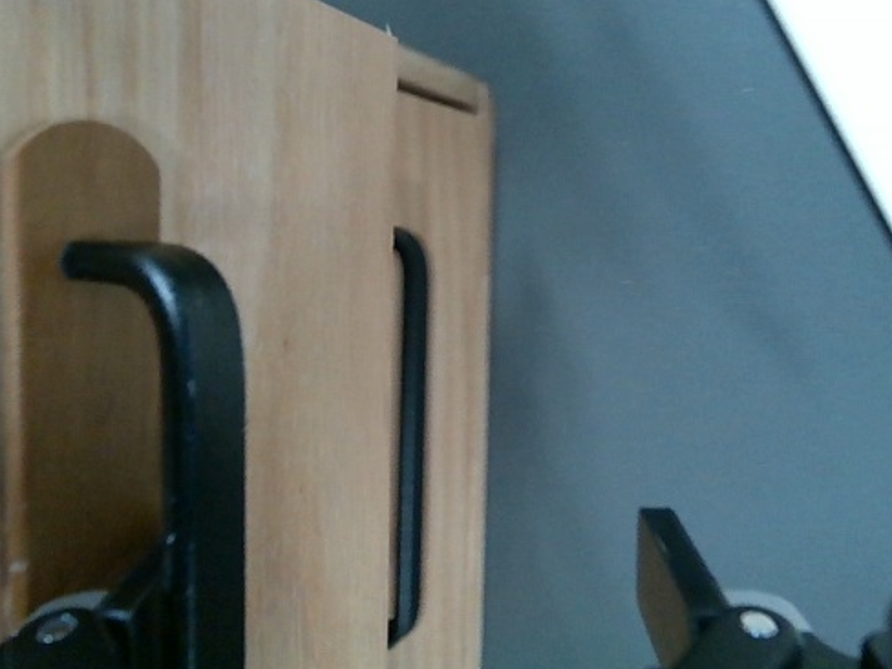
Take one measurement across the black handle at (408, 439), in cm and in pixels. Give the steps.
Real size ≈ 16.9 cm
Endpoints: (405, 635), (412, 233)
Size in pixels = √((412 − 405)² + (635 − 233)²) = 402 px
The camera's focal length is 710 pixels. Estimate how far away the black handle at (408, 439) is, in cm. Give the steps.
Depth = focal length × real size ÷ size in pixels = 710 × 16.9 ÷ 402 = 29.8 cm
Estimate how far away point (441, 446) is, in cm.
34.6
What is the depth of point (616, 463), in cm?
36.6
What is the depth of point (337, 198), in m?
0.215
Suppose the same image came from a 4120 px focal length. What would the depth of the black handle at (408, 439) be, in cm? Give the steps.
Depth = focal length × real size ÷ size in pixels = 4120 × 16.9 ÷ 402 = 173.2 cm
